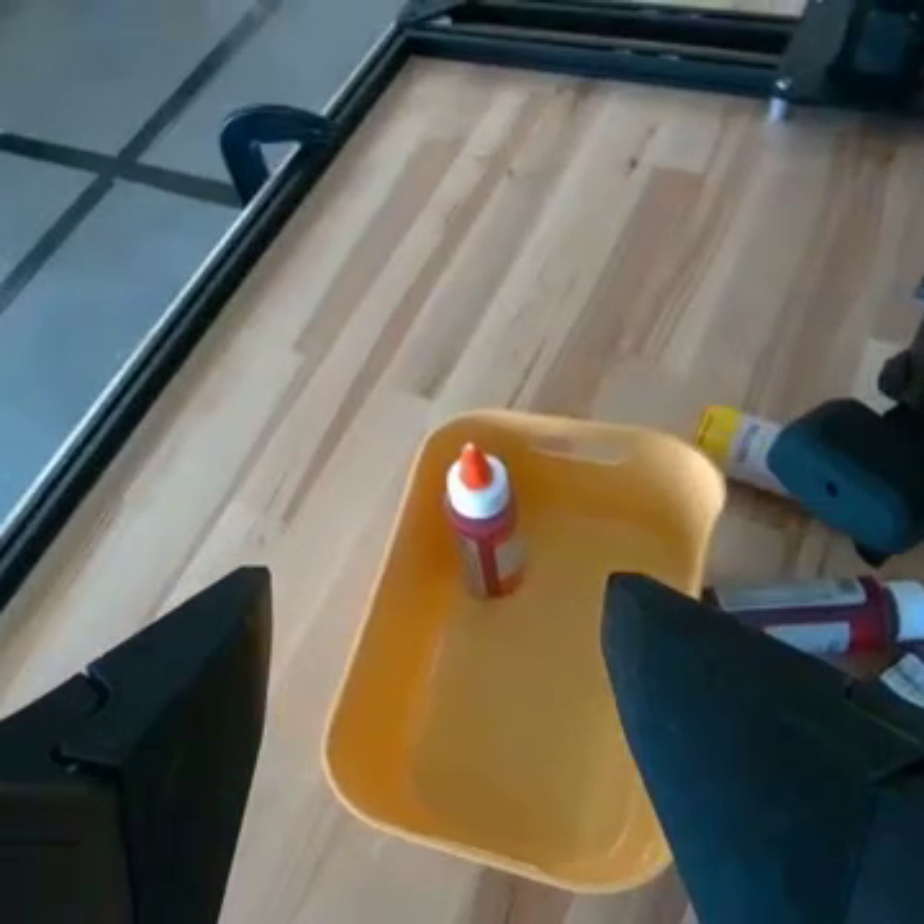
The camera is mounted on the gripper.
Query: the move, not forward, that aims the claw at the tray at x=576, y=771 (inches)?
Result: Approximately 3.4 in to the right and 8.5 in down.
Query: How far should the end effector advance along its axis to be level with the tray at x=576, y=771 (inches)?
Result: Looks like 8.9 in.
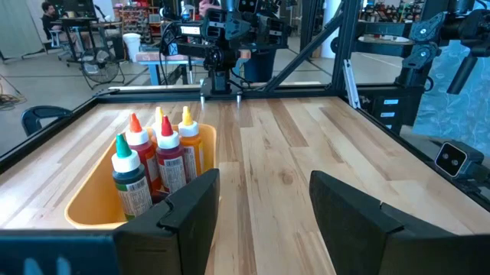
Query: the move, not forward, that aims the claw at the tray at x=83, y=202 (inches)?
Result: Approximately 7.0 in to the left and 3.6 in down.
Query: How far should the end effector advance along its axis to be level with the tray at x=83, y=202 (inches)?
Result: Looks like 4.6 in.
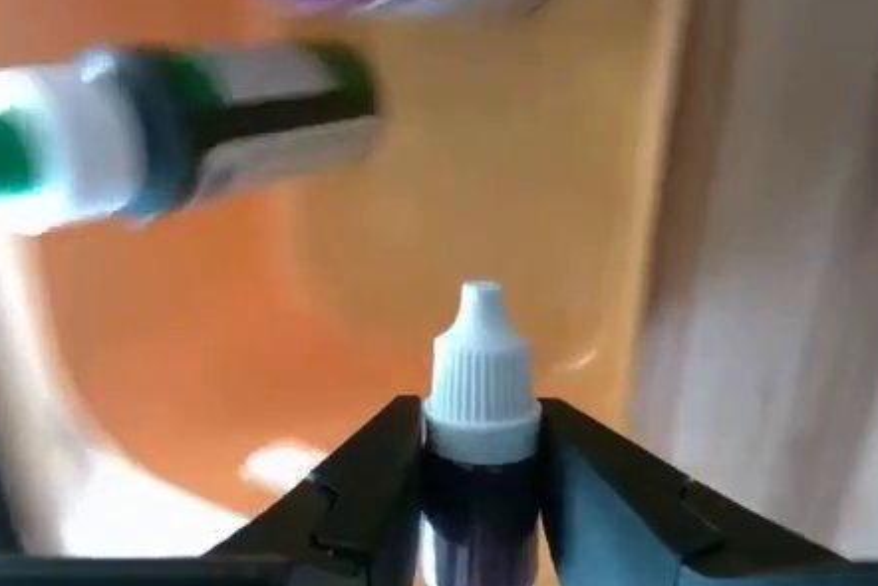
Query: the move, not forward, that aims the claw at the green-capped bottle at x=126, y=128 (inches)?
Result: Approximately 2.5 in to the left and 1.9 in up.
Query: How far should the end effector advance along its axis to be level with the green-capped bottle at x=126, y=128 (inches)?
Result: Looks like 0.9 in.
